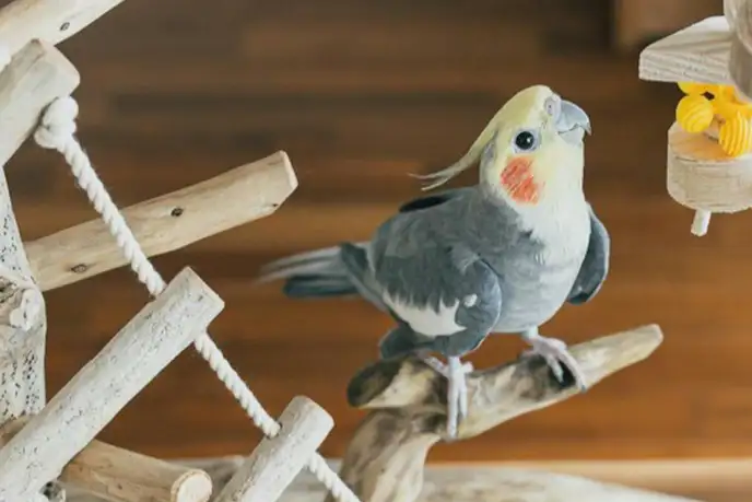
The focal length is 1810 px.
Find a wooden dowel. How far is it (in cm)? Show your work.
Pixel: (166, 222)
Edge pixels: (33, 268), (295, 176)
Size in the image = √((295 − 33)² + (268 − 176)²) = 278 px
Real size ≈ 11.1 cm
Distance = focal length × real size / size in the image = 1810 × 11.1 / 278 = 72.3 cm
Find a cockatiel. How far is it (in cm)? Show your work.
Pixel: (480, 246)
Edge pixels: (382, 341), (588, 131)
Size in the image = √((588 − 382)² + (341 − 131)²) = 294 px
Real size ≈ 12.1 cm
Distance = focal length × real size / size in the image = 1810 × 12.1 / 294 = 74.5 cm
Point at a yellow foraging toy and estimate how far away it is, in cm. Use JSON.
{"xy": [731, 117], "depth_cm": 77.9}
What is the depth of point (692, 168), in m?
0.793
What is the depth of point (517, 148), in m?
0.714
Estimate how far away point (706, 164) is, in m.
0.787
